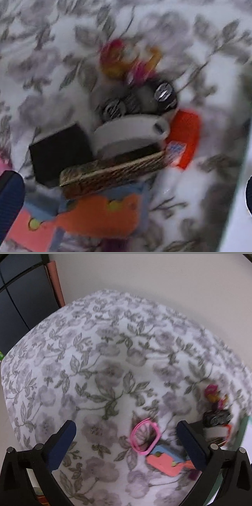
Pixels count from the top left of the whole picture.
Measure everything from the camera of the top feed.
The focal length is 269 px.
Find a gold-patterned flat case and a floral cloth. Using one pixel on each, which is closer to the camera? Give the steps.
Gold-patterned flat case: at (115, 171), depth: about 19.1 cm
Floral cloth: at (24, 31), depth: about 35.5 cm
Compare the depths: 19.1 < 35.5
Closer to the camera: gold-patterned flat case
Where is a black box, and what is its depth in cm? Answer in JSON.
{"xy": [61, 151], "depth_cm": 21.4}
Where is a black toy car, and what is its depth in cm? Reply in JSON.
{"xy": [141, 99], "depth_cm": 22.0}
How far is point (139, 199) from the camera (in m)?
0.17
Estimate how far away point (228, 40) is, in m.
0.28
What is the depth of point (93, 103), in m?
0.27
